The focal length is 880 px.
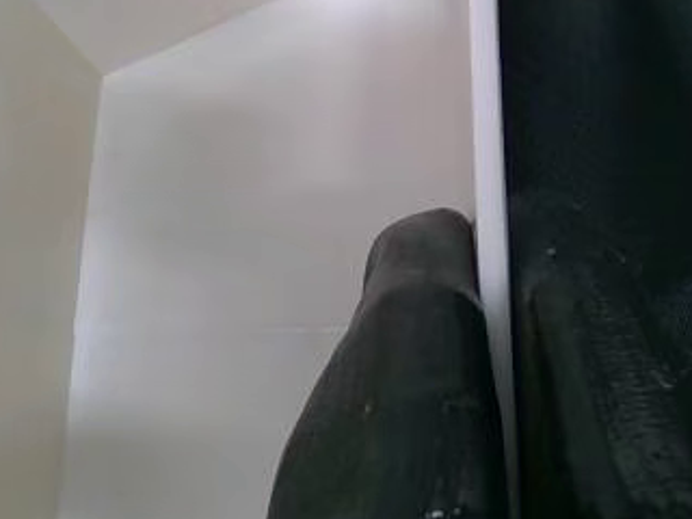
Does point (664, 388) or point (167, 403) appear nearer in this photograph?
point (664, 388)

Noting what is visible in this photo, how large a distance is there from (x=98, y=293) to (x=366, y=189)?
4.9 centimetres

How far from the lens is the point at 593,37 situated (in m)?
0.150

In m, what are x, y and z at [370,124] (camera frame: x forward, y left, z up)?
(0.153, -0.004, 0.024)

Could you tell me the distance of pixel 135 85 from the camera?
6.73 inches

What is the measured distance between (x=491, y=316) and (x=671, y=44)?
0.094m

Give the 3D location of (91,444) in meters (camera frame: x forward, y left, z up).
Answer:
(0.143, 0.039, -0.029)

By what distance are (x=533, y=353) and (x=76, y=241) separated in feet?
0.360

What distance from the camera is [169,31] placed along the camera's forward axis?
16.8 cm

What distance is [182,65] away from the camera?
0.554 feet

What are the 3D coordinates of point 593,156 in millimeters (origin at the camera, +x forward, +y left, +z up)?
(142, -41, 17)

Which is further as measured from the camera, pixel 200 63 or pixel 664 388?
pixel 200 63

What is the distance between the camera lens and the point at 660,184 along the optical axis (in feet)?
0.454

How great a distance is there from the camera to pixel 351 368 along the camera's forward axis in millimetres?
68

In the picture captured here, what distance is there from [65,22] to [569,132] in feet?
0.305

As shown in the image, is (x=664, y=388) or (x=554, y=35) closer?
(x=664, y=388)

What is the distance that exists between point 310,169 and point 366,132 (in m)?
0.012

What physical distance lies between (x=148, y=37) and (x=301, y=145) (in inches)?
1.58

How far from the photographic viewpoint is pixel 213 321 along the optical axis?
146 millimetres

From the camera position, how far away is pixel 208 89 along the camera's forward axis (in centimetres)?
16.6

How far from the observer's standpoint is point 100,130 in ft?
0.556
